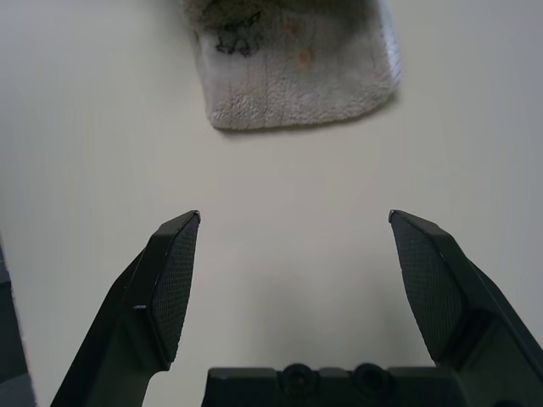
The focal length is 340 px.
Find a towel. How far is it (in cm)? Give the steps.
Location: (282, 63)
Edges: (197, 64), (400, 64)
Span in the image = 400 - 197 = 203 px
Real span ≈ 16.3 cm
Depth = focal length * real span / span in the image = 340 * 16.3 / 203 = 27.3 cm
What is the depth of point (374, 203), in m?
0.253
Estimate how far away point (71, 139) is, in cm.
26.9
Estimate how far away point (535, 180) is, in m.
0.246
